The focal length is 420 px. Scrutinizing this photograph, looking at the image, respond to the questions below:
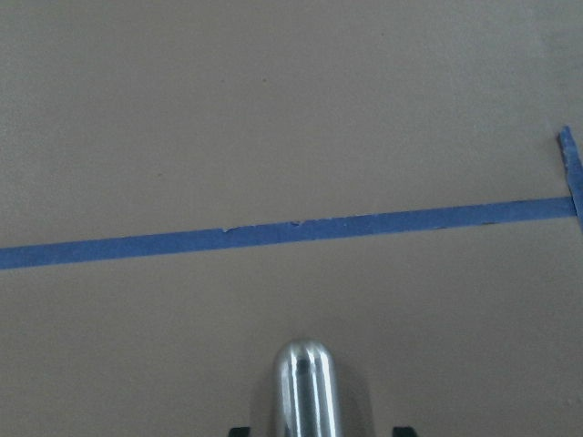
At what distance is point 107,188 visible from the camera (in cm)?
19.9

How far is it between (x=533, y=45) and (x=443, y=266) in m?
0.134

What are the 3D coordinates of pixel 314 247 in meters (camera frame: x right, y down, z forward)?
(0.010, 0.012, 0.191)

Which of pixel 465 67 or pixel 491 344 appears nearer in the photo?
pixel 491 344

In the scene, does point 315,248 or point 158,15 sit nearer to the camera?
point 315,248

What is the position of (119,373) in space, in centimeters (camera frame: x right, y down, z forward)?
(-7.1, 6.3, 17.5)

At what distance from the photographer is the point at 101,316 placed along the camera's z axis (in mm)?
182

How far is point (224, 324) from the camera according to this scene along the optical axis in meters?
0.181

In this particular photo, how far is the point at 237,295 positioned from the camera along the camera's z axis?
185 mm

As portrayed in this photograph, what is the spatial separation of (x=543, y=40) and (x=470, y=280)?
0.140m

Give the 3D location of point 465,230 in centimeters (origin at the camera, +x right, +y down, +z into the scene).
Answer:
(7.9, 0.5, 19.5)

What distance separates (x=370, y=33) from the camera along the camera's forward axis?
226 millimetres

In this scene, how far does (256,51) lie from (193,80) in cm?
3.6

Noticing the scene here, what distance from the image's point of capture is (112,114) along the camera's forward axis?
0.689ft

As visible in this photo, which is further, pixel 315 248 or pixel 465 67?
pixel 465 67

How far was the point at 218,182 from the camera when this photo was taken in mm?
200

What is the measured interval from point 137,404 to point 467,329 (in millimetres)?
141

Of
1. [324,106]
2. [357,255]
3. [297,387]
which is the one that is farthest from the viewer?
[324,106]

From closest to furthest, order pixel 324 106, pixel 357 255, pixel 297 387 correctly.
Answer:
pixel 297 387 → pixel 357 255 → pixel 324 106

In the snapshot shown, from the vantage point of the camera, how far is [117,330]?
0.590ft

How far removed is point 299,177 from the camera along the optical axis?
0.201 m

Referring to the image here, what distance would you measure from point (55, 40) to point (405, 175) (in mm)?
195

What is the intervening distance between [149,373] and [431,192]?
0.486 ft
